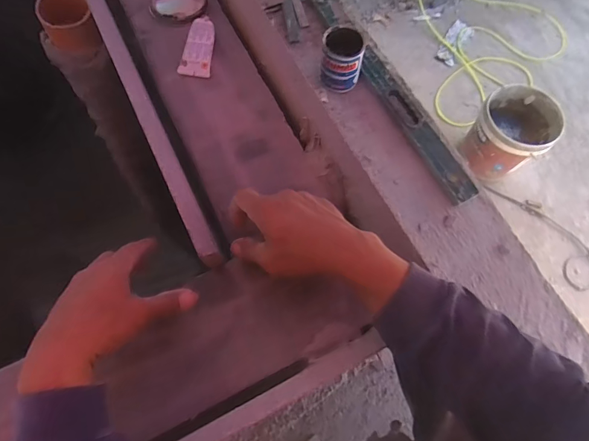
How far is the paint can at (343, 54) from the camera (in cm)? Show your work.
Edges: (345, 25), (340, 93)
True size ≈ 16.5 cm
Size in pixels = √((345 - 340)² + (93 - 25)²) = 68 px
Focal length ≈ 400 px
Depth = focal length · true size / size in pixels = 400 · 16.5 / 68 = 97.1 cm
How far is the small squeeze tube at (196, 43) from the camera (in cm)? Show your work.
Edges: (204, 15), (195, 77)
True size ≈ 9.0 cm
Size in pixels = √((204 - 195)² + (77 - 15)²) = 63 px
Depth = focal length · true size / size in pixels = 400 · 9.0 / 63 = 57.1 cm
